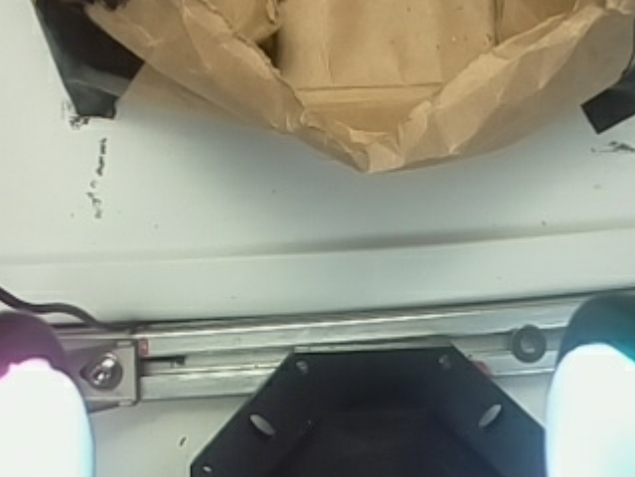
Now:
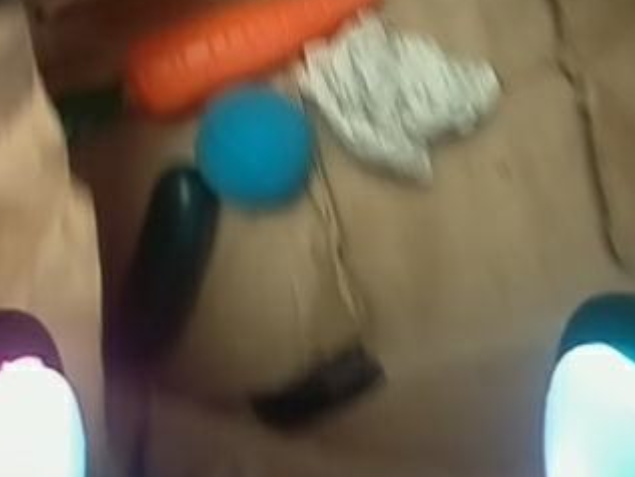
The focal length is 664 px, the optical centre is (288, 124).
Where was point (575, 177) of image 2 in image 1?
out of view
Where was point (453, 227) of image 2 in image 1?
[372, 5]
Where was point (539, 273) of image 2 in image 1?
[434, 56]
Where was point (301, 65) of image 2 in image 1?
out of view
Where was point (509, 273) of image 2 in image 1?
[409, 51]
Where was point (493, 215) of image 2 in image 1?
[406, 3]
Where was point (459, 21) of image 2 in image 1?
out of view
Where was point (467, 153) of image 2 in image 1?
out of view
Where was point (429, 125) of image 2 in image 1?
out of view
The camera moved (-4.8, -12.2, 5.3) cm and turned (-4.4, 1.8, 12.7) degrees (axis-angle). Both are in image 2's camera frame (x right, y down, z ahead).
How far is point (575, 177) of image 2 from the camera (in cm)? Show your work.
In image 1: out of view, so can't triangulate
Depth ≈ 24.7 cm
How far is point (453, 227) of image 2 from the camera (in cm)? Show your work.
In image 1: (372, 5)
Lens distortion: small
With the camera's turn undone = (372, 5) rotated by (4.4, -1.8, -12.7) degrees = (318, -61)
Shift in y = -61 - 227 = -288 px
Pixels from centre = -61 - 124 = -185 px
Depth = (focal length × move down - pixels from centre × move ahead) / shift = (664 × (-12.2) - (-185) × 5.3) / (-288) = (-8100.8 - (-980.5)) / (-288) = -7120.3 / (-288) = 24.7 cm
